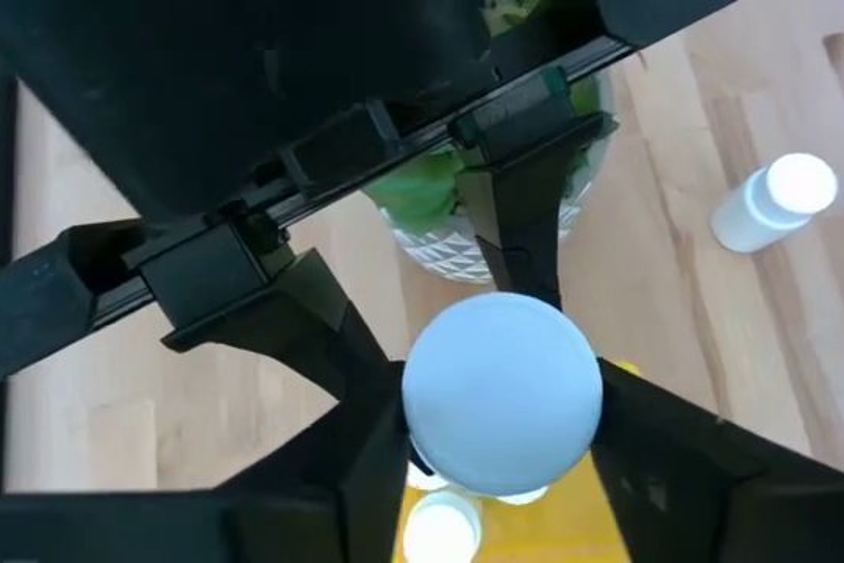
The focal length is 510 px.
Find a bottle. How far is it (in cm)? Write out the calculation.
Position in the image: (772, 205)
Edges: (756, 173), (791, 231)
Span in the image = sqrt((791 - 756)**2 + (231 - 173)**2) = 68 px
Real span ~ 3.9 cm
Depth = focal length * real span / span in the image = 510 * 3.9 / 68 = 29.2 cm
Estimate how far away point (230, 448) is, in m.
0.343
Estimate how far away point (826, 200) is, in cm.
27.2
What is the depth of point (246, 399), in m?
0.350
